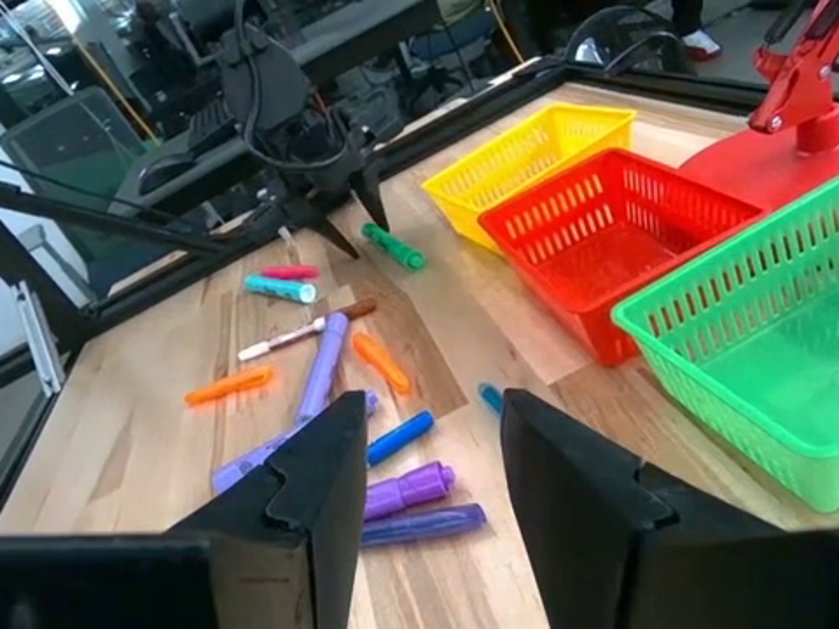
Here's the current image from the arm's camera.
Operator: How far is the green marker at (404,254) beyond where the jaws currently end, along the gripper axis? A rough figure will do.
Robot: To be level with the green marker at (404,254), the gripper must still advance 42 cm.
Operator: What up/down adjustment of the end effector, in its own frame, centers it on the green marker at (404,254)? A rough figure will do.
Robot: For the arm to point straight at the green marker at (404,254), its up/down shift in the gripper's own frame is 8 cm down.
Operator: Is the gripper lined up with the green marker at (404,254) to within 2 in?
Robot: no
